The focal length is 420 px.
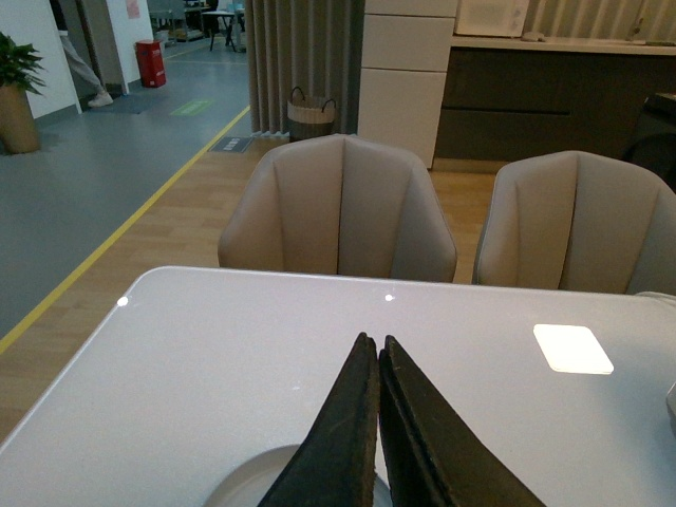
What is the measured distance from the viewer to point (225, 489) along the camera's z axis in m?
0.400

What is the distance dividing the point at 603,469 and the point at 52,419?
619 mm

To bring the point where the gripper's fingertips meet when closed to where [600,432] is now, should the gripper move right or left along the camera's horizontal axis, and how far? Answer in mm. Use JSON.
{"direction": "right", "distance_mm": 295}

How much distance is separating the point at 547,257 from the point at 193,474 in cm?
75.1

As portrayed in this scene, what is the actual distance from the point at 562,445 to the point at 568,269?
0.483 m

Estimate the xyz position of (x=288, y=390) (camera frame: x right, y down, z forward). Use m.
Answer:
(-0.061, 0.164, 0.527)

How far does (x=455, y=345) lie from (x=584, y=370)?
17.1cm

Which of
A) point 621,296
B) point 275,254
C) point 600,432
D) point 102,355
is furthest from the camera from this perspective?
point 275,254

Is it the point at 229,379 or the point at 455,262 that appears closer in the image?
the point at 229,379

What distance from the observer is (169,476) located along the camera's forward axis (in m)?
0.426

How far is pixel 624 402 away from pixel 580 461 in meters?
0.120

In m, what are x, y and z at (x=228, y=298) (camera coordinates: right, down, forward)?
(-0.182, 0.065, 0.703)

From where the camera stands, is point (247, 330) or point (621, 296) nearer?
point (247, 330)

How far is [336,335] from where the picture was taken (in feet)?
2.047

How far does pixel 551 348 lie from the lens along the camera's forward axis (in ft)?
1.985

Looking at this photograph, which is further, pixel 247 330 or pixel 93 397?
pixel 247 330

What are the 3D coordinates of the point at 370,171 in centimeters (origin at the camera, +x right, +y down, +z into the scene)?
(6.5, -17.8, 85.2)

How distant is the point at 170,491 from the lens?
0.411 m

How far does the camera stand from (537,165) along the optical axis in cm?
82.7

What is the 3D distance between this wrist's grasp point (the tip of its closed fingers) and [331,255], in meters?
0.817

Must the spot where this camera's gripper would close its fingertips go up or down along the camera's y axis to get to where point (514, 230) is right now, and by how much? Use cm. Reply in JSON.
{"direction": "up", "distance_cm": 7.8}

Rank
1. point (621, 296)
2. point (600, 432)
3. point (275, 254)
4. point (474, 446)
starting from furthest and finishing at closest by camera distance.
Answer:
point (275, 254) → point (621, 296) → point (600, 432) → point (474, 446)

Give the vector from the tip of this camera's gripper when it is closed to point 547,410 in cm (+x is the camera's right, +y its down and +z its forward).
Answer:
(24.8, 16.3, 40.9)

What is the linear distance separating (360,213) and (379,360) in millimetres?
796

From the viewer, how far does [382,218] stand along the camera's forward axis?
866 millimetres

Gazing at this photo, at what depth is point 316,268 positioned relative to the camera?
0.921 m

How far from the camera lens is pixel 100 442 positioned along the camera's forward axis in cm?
46.2
